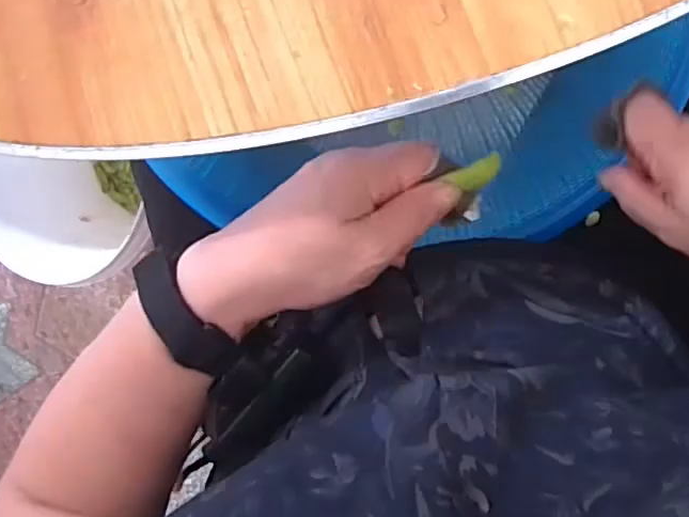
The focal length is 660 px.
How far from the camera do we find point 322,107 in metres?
0.262

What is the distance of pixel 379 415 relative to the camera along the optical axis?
235 millimetres

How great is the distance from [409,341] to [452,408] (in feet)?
0.299

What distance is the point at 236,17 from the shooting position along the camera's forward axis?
259 millimetres

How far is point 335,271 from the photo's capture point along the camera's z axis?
29.1 centimetres

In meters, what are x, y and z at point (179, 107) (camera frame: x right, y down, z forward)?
(-0.072, -0.061, 0.270)

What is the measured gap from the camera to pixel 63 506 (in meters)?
0.296

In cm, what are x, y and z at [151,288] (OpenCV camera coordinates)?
(-9.1, 1.6, 30.0)

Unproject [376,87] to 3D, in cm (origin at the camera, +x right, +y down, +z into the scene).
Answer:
(1.2, -6.8, 25.7)

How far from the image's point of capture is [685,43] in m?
0.375

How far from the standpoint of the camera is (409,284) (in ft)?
1.123

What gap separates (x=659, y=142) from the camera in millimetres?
288

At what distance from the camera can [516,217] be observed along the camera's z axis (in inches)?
17.76
